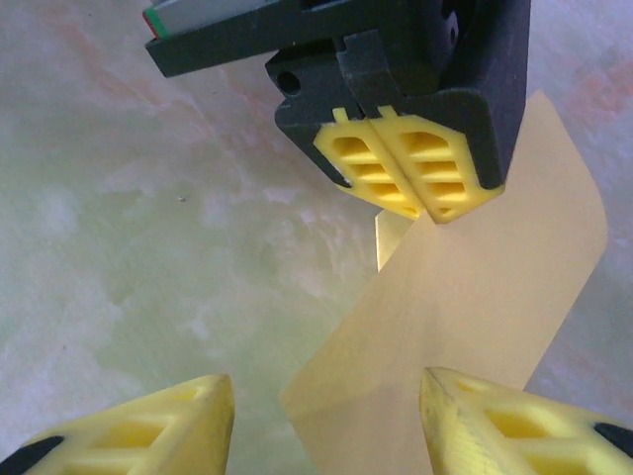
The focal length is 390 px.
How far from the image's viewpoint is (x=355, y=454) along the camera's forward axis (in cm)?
12.9

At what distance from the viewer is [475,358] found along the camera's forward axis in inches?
6.10

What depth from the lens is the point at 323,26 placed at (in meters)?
0.07

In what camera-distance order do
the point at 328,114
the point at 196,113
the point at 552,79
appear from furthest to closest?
the point at 552,79 > the point at 196,113 > the point at 328,114

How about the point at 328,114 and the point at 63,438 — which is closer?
the point at 63,438

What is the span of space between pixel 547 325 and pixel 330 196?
0.12m

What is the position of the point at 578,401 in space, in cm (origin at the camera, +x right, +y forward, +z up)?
(12.0, 17.6, -7.5)

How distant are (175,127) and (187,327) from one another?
0.264 feet

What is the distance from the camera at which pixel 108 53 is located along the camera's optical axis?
15.7 cm

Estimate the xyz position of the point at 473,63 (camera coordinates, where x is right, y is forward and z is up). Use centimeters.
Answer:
(3.0, 7.3, 3.4)

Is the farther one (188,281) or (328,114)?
(188,281)

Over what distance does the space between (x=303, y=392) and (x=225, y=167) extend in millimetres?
91

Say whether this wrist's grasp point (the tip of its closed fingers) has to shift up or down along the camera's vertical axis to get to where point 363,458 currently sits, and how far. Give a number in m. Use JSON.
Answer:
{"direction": "down", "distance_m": 0.038}

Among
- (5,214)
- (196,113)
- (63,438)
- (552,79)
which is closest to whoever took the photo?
(63,438)

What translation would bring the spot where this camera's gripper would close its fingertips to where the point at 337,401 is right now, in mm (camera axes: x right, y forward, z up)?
(5, 38, -19)

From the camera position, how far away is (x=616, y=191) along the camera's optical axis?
0.25 m

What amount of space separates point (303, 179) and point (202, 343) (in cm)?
7.9

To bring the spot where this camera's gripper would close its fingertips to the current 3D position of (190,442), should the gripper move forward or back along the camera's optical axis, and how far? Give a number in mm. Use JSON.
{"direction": "back", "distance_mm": 26}

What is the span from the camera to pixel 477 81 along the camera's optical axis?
7.1 cm

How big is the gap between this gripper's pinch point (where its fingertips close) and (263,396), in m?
0.05

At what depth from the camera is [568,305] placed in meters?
0.18

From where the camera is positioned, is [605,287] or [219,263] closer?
[219,263]

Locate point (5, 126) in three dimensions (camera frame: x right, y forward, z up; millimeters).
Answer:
(-109, 133, 39)

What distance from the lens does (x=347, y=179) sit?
11.9 cm

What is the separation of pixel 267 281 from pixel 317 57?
3.44 inches

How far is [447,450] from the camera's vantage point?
0.08 meters

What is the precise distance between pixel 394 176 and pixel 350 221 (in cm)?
6.3
